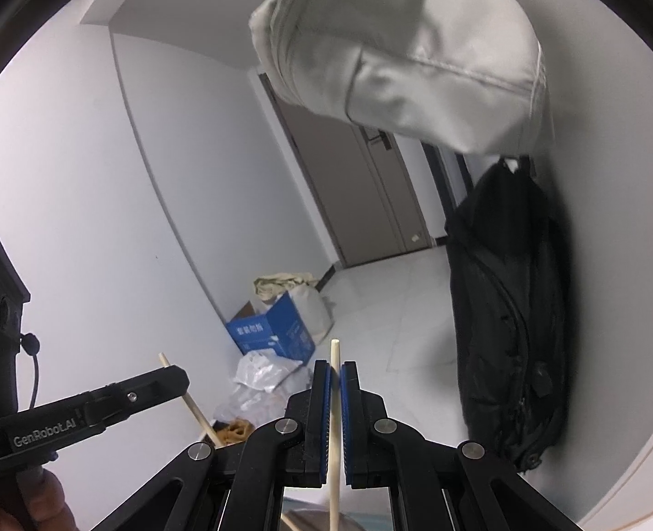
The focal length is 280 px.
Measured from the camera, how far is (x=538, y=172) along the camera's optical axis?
0.240 m

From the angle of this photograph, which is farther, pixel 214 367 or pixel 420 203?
pixel 420 203

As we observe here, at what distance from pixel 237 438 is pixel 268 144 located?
2.093 meters

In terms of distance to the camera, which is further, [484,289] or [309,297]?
[309,297]

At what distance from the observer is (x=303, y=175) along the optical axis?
7.823ft

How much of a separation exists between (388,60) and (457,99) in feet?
0.179

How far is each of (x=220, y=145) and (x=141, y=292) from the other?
1109 mm

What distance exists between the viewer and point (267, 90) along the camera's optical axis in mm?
2151

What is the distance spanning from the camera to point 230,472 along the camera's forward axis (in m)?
0.059

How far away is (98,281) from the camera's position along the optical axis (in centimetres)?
83.0

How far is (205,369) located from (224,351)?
0.154 meters

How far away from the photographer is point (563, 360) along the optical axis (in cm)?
21.5

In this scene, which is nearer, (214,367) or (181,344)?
(181,344)

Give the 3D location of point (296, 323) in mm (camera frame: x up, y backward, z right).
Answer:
(-297, -1419, -155)

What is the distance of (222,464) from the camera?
62mm

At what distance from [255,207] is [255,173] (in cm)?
28.9

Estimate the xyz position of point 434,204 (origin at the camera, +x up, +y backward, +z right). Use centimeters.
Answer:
(50.4, -212.8, 86.1)

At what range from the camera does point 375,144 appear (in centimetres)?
210.3

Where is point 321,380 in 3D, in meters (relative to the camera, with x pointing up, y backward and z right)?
(-0.044, -0.101, -0.002)

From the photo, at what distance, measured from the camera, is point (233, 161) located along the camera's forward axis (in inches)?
68.49

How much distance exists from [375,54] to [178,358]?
1.261 metres

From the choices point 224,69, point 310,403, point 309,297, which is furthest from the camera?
point 224,69

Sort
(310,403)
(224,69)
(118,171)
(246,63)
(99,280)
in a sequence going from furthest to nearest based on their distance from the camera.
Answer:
(246,63)
(224,69)
(118,171)
(99,280)
(310,403)
